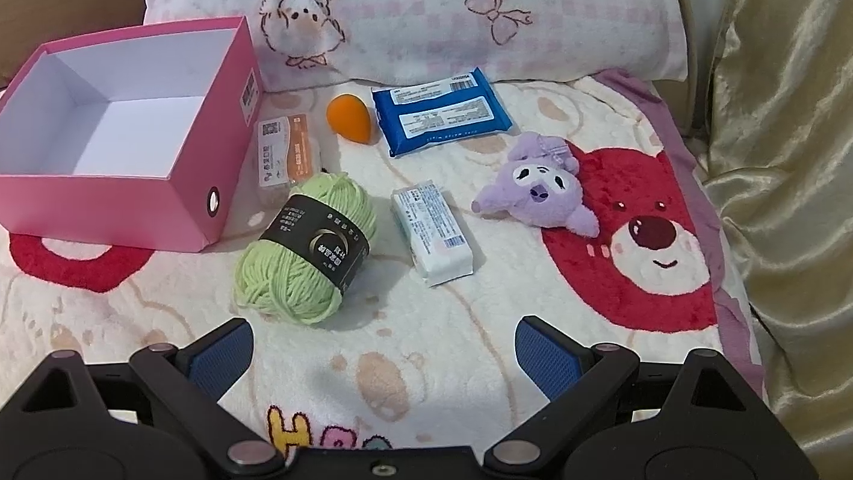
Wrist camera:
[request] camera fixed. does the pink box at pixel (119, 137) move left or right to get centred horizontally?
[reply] right
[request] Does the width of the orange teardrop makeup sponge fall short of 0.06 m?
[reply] yep
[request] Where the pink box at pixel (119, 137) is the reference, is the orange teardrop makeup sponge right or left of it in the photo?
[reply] right
